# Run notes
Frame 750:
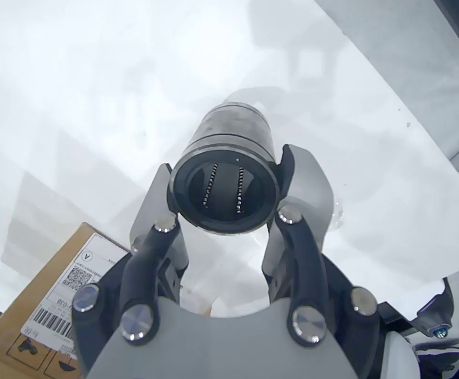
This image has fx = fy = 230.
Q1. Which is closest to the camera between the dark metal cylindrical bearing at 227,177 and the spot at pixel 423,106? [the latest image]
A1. The dark metal cylindrical bearing at 227,177

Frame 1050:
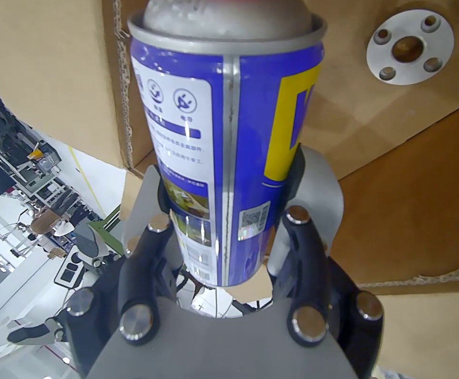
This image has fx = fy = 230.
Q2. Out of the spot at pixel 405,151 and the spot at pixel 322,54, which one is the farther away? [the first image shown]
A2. The spot at pixel 405,151

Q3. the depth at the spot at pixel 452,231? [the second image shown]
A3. 13.4 centimetres

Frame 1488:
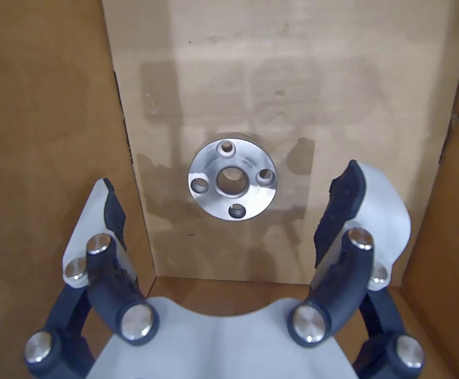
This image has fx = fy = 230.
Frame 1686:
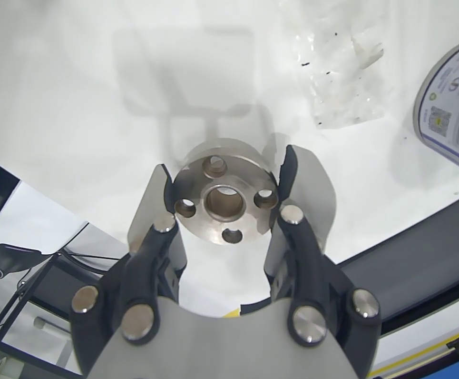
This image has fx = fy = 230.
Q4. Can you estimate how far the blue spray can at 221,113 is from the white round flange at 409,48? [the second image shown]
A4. 18.6 centimetres

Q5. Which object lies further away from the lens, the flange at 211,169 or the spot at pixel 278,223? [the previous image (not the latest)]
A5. The spot at pixel 278,223

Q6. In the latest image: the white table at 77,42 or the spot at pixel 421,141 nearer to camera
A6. The white table at 77,42

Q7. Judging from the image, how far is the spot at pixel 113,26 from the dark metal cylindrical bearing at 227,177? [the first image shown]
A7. 15.2 centimetres

